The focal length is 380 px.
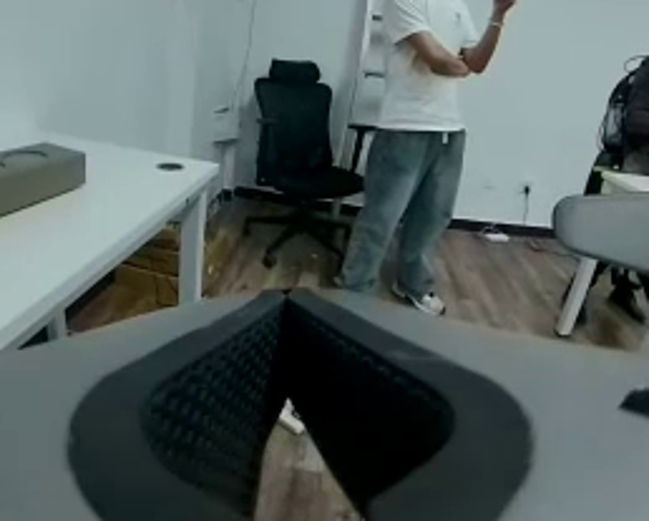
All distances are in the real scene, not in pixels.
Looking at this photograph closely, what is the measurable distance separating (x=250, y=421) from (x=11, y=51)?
3.868 feet

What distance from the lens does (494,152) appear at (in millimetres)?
2612

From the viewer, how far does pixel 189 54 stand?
1.684 m

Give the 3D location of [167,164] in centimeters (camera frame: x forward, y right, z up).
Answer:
(86.9, -38.8, 21.8)

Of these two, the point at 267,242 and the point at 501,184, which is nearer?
the point at 267,242

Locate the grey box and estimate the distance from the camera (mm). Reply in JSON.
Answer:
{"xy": [8, 182], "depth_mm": 483}

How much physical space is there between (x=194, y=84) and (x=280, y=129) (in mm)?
663

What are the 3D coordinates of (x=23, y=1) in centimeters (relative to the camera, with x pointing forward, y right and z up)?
(68.4, -85.0, 64.7)

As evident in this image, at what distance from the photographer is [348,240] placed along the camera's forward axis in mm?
2415

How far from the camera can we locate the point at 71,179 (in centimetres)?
62.5

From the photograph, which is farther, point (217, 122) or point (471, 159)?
point (471, 159)

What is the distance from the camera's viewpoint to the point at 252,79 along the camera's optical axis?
2.428 metres

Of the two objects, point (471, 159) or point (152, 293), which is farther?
point (471, 159)

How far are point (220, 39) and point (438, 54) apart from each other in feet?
4.673

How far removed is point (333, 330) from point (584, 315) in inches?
92.28

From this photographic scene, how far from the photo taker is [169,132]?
1853 mm

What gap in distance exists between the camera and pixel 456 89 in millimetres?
1426

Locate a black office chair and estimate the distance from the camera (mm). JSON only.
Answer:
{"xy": [295, 132], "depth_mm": 2335}

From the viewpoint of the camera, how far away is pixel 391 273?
2189mm
